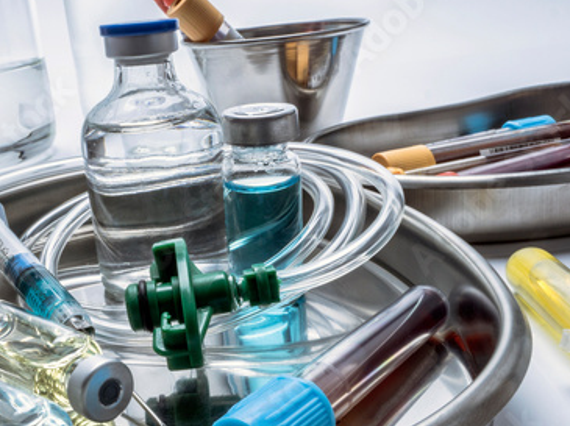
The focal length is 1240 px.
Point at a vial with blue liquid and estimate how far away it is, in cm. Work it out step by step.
Pixel: (264, 206)
Endpoints: (258, 103), (270, 344)
Size in pixels = √((270 - 258)² + (344 - 103)²) = 241 px
Real size ≈ 7.0 cm
Distance from the camera = focal length × real size / size in pixels = 1240 × 7.0 / 241 = 36.0 cm
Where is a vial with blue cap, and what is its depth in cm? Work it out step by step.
Pixel: (150, 159)
Endpoints: (144, 22), (147, 275)
Size in pixels = √((147 - 144)² + (275 - 22)²) = 253 px
Real size ≈ 7.4 cm
Distance from the camera = focal length × real size / size in pixels = 1240 × 7.4 / 253 = 36.3 cm
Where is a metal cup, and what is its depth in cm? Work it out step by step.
Pixel: (285, 67)
Endpoints: (199, 71), (353, 66)
Size in pixels = √((353 - 199)² + (71 - 66)²) = 154 px
Real size ≈ 5.9 cm
Distance from the camera = focal length × real size / size in pixels = 1240 × 5.9 / 154 = 47.5 cm
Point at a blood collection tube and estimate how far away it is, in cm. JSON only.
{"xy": [320, 392], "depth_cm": 28.4}
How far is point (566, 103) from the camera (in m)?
0.494
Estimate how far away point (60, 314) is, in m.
0.329
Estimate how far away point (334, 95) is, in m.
0.491
